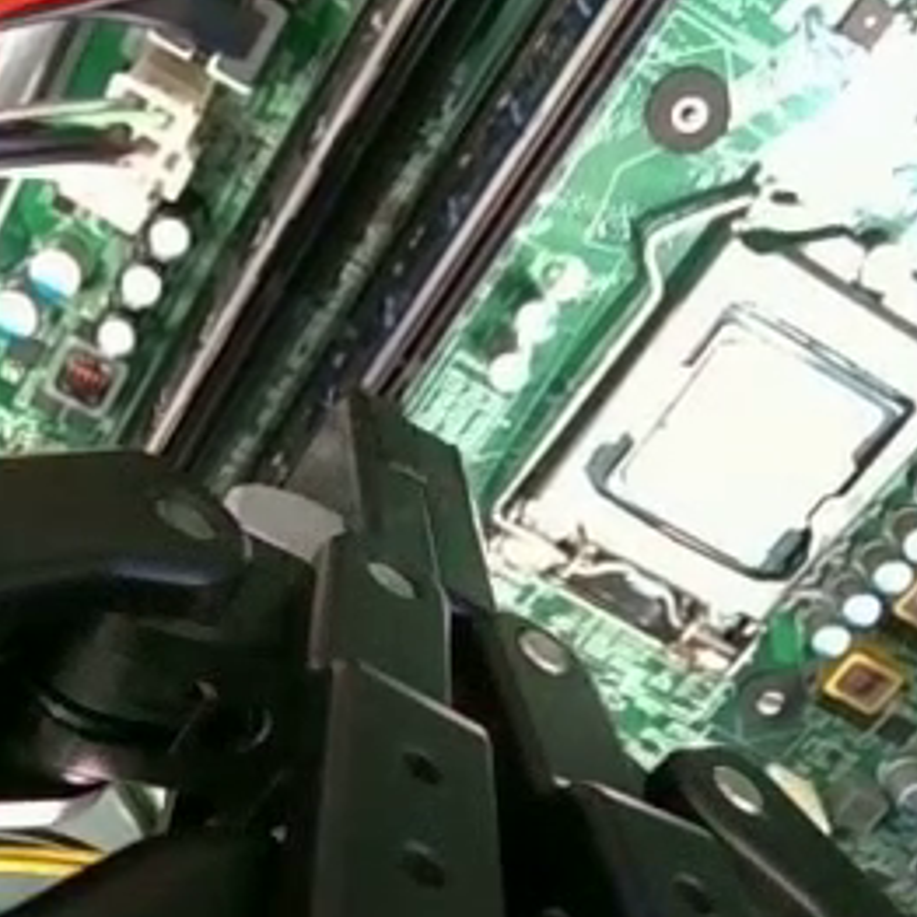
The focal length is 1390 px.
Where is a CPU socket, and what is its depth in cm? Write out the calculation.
Location: (747, 425)
Opposite edges: (625, 569), (856, 292)
Size in the image = sqrt((856 - 625)^2 + (569 - 292)^2) = 361 px
Real size: about 5.6 cm
Distance = focal length * real size / size in the image = 1390 * 5.6 / 361 = 21.6 cm
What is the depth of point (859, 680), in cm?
23.9
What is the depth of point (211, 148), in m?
0.206
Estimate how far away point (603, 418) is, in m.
0.220
